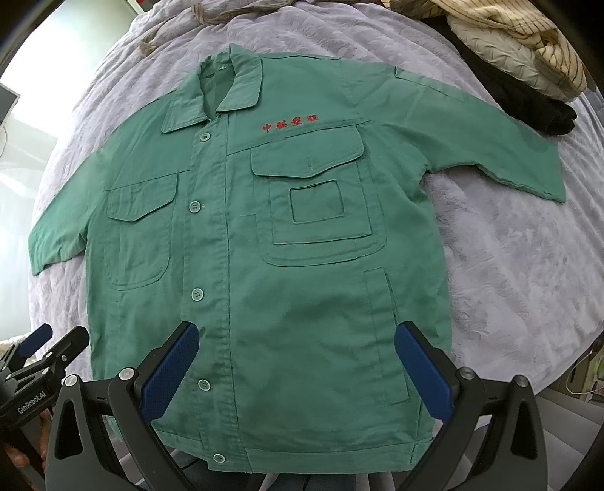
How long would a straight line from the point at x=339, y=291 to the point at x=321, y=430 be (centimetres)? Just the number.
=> 14.9
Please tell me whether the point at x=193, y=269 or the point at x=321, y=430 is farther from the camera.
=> point at x=193, y=269
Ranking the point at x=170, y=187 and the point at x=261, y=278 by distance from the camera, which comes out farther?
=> point at x=170, y=187
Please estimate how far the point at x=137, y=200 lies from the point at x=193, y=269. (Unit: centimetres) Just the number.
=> 16.5
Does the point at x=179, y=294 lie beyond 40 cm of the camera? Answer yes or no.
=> No.
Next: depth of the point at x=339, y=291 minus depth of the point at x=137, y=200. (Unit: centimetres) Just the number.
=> -6.6
